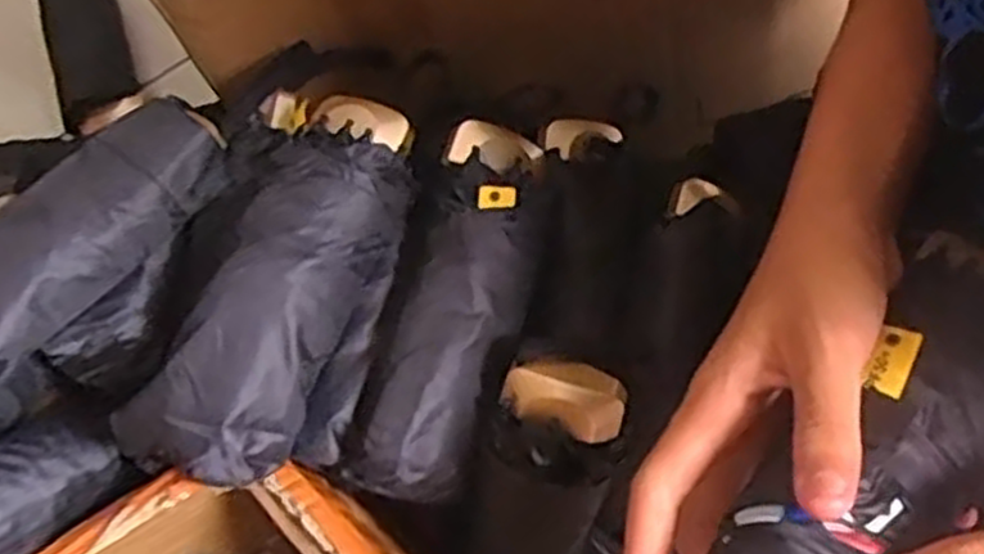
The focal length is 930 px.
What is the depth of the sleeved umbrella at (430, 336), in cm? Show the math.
Edges: (510, 128), (396, 502)
True span ~ 17.5 cm
Span in pixels = sqrt((510 - 396)**2 + (502 - 128)**2) = 391 px
Distance from the camera = focal length * true span / span in pixels = 930 * 17.5 / 391 = 41.6 cm
